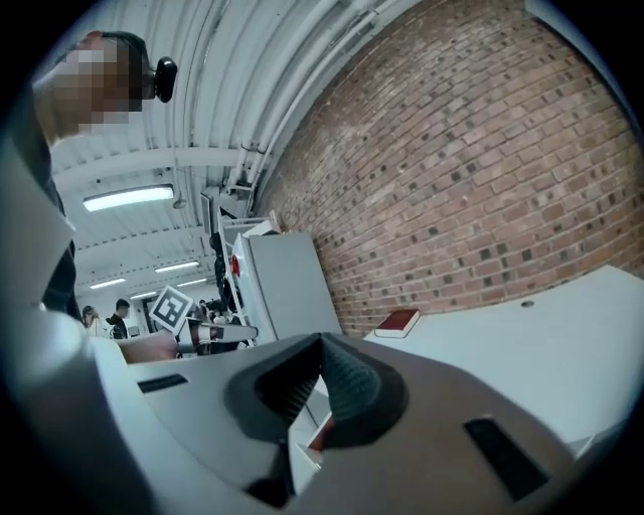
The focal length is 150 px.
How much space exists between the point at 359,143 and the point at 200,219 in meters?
3.167

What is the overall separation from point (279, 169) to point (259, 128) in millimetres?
519

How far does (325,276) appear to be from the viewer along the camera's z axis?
1.263 m

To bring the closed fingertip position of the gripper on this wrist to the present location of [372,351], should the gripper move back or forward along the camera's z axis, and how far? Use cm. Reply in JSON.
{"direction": "back", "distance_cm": 2.8}

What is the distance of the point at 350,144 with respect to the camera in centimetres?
84.9

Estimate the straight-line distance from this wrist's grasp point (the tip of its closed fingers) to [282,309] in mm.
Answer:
863

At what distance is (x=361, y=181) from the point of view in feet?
2.806

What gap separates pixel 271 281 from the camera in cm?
90.1

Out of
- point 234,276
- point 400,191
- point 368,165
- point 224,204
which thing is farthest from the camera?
point 224,204

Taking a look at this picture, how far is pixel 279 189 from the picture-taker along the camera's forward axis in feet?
5.438

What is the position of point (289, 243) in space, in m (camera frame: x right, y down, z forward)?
(-0.249, -0.108, 1.058)

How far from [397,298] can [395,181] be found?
2.126 feet

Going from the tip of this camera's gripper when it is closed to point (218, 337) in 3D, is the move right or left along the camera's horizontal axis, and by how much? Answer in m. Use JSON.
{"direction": "left", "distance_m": 0.181}

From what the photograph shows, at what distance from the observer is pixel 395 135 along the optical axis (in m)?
0.631

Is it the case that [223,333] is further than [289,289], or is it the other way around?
[289,289]

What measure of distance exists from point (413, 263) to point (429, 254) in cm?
9.4

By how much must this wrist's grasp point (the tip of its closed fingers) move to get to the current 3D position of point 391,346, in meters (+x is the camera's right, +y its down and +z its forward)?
(0.298, 0.322, 0.456)

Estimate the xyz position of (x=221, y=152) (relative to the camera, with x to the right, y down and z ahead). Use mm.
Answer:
(-1220, -1276, 1375)

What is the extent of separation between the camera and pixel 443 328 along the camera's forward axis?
51.4 cm

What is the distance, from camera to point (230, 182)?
1.667 meters

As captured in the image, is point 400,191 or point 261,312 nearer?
point 400,191

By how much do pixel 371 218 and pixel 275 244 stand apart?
64.3 cm

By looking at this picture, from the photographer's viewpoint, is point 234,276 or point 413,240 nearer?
point 413,240

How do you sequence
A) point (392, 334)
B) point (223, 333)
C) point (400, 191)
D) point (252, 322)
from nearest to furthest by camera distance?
1. point (223, 333)
2. point (392, 334)
3. point (400, 191)
4. point (252, 322)

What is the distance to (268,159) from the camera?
5.366ft

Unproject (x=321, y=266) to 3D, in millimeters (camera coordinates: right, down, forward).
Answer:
(-22, 60, 1286)

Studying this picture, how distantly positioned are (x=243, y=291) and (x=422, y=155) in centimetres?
140.2
